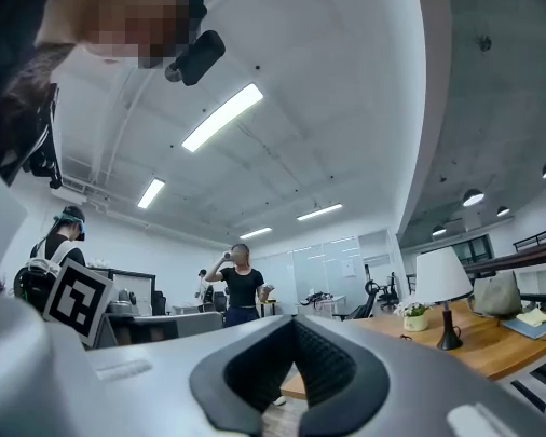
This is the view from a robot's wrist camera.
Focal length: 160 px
What's the as-the-crow-flies distance from the lamp near (442,280) to the spot at (322,182)?
A) 6.6 feet
B) 13.8 feet

B) 13.8 feet

Guess how far the lamp near (442,280) is from the lens.
A) 2.0 feet
B) 1.1 feet
C) 3.9 feet
D) 0.6 feet

B) 1.1 feet

Report the depth value at the spot at (153,285).
A) 4.1 feet
B) 2.2 feet
C) 7.6 feet

A) 4.1 feet

